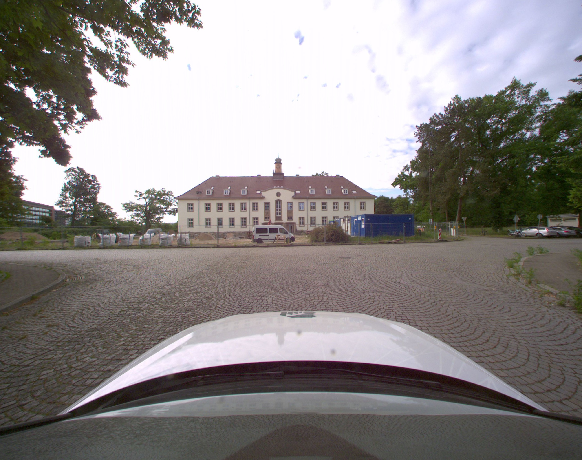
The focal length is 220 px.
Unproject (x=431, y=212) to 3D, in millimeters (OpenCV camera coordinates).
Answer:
(28633, -3329, 45552)

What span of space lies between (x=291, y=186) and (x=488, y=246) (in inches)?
1871

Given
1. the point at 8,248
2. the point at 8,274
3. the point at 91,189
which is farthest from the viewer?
the point at 91,189

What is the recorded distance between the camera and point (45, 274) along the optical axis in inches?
318

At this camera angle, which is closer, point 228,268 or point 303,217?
point 228,268

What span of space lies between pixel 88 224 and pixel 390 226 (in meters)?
98.4

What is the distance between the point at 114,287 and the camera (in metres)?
5.98

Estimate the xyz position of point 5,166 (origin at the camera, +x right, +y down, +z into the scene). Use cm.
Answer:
(-1686, -355, 1267)

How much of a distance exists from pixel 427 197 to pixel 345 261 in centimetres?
4579

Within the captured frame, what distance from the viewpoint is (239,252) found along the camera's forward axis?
1441 centimetres

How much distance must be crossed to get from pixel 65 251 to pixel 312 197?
45704mm

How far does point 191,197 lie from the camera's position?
5363 cm

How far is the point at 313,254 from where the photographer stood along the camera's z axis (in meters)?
12.8

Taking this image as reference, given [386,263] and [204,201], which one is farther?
[204,201]

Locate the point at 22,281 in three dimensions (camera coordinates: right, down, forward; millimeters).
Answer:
(-8584, 1636, 6854)

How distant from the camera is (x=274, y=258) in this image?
1121cm

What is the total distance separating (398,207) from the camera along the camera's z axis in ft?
236

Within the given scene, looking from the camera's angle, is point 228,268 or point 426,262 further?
point 426,262

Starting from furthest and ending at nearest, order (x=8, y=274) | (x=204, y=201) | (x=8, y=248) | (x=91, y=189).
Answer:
(x=91, y=189)
(x=204, y=201)
(x=8, y=248)
(x=8, y=274)

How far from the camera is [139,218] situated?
76.2m

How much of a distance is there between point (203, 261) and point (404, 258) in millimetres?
9985

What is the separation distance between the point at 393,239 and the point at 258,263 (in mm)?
18724

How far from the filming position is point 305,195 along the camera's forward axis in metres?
55.6
